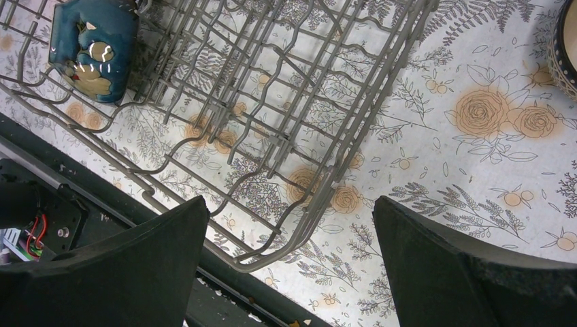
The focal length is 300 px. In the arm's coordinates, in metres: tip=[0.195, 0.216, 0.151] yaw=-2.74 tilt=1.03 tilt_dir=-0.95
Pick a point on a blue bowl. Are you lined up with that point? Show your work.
Blue bowl: at (94, 24)
Where the gripper would land if it went straight down: (341, 201)
Gap right in the picture ≈ -0.216 m
Gap up in the picture ≈ 0.171 m
Picture right, in the arm's axes = (cos(yaw), sin(yaw)) = (cos(-2.74), sin(-2.74)) = (-0.920, -0.391)
Picture up, in the arm's axes = (-sin(yaw), cos(yaw)) = (0.391, -0.920)
Move = gap right · picture right + gap up · picture up = -0.216 · (-0.920, -0.391) + 0.171 · (0.391, -0.920) = (0.266, -0.073) m
Target = tip + move = (0.195, 0.216) + (0.266, -0.073) = (0.461, 0.143) m
Distance to move = √(0.266² + (-0.073)²) = 0.276 m
Lined up (within 0.02 m)? 0.276 ≥ 0.02, so no
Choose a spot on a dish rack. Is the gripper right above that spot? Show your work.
Dish rack: at (191, 24)
Where the gripper would land if it went straight down: (341, 201)
Gap right in the picture ≈ -0.175 m
Gap up in the picture ≈ 0.215 m
Picture right, in the arm's axes = (cos(yaw), sin(yaw)) = (cos(-2.74), sin(-2.74)) = (-0.920, -0.391)
Picture up, in the arm's axes = (-sin(yaw), cos(yaw)) = (0.391, -0.920)
Move = gap right · picture right + gap up · picture up = -0.175 · (-0.920, -0.391) + 0.215 · (0.391, -0.920) = (0.245, -0.129) m
Target = tip + move = (0.195, 0.216) + (0.245, -0.129) = (0.440, 0.087) m
Distance to move = √(0.245² + (-0.129)²) = 0.277 m
Lined up (within 0.02 m)? 0.277 ≥ 0.02, so no
